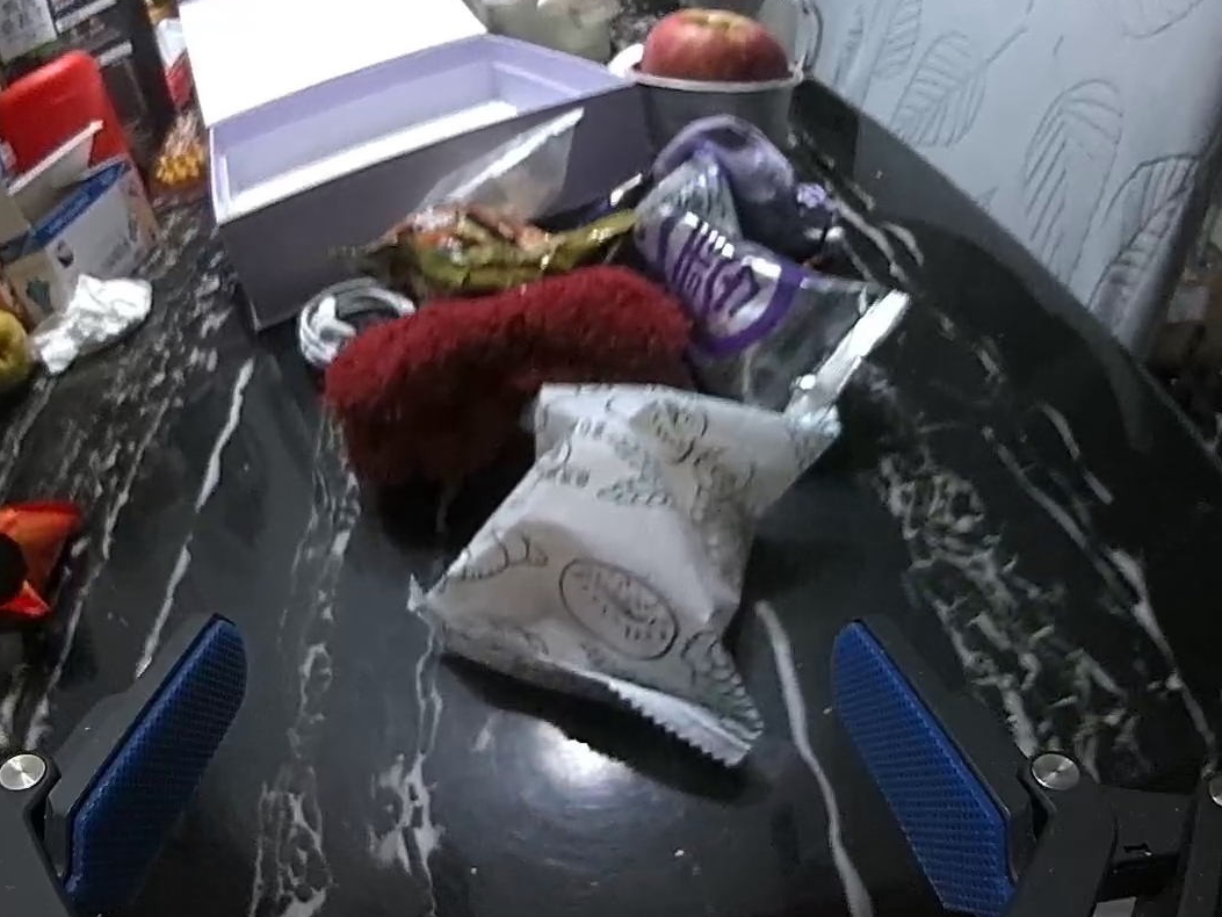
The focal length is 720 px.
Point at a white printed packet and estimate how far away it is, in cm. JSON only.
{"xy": [601, 579], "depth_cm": 14.4}
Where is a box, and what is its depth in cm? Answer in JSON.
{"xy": [99, 233], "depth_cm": 38.5}
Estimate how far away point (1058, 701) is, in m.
0.13
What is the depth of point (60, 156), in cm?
35.3
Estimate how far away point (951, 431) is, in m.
0.21
